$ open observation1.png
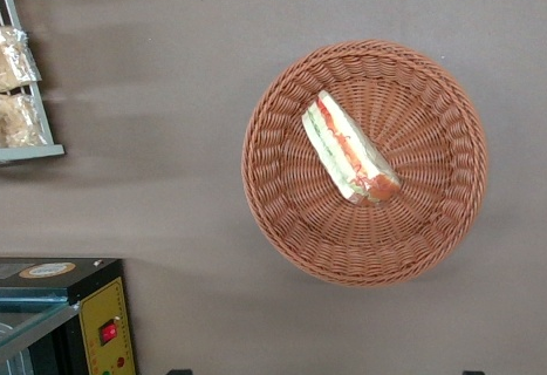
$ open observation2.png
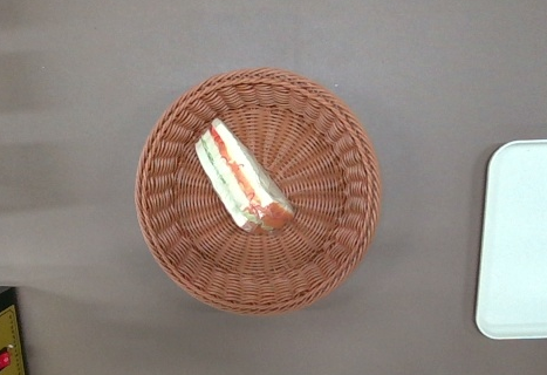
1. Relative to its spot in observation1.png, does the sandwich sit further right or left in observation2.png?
left
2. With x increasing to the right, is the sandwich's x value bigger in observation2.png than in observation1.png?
no
